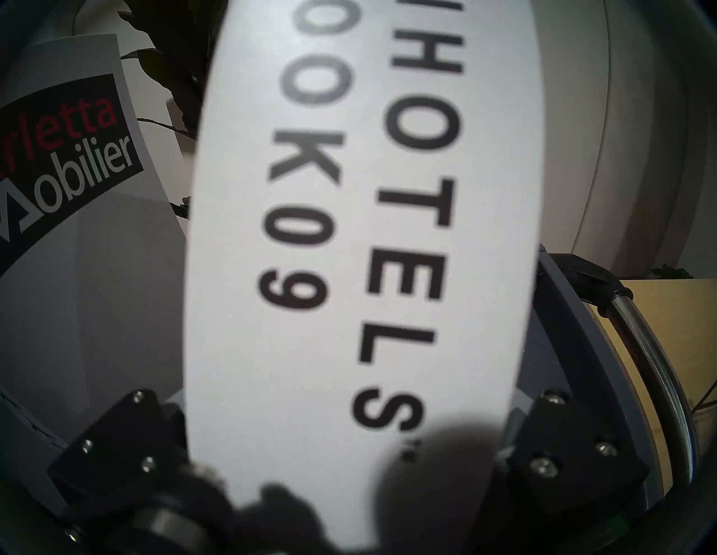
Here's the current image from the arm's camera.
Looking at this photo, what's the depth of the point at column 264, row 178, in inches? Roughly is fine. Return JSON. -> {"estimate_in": 2}
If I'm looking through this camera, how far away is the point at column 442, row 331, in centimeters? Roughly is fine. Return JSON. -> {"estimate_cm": 6}
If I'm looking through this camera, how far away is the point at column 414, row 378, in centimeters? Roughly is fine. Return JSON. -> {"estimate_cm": 6}
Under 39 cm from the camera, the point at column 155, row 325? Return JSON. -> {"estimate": true}
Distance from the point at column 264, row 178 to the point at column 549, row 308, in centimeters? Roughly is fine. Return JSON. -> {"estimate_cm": 25}
